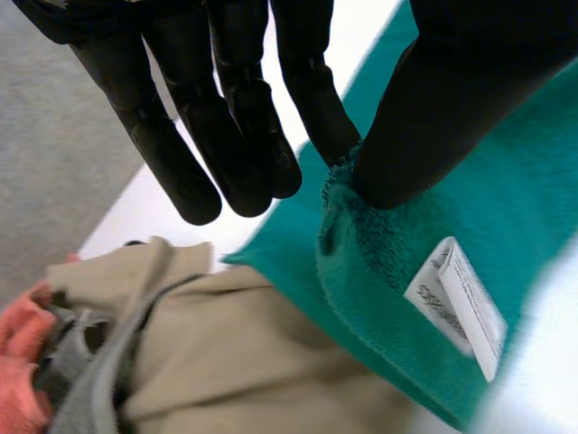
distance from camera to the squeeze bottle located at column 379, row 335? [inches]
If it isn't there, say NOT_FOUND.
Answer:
NOT_FOUND
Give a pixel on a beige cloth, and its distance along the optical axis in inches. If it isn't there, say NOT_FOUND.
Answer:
column 254, row 363, 9.4 inches
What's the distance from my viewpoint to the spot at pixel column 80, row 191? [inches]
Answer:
23.3 inches
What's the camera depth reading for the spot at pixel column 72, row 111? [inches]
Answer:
21.8 inches
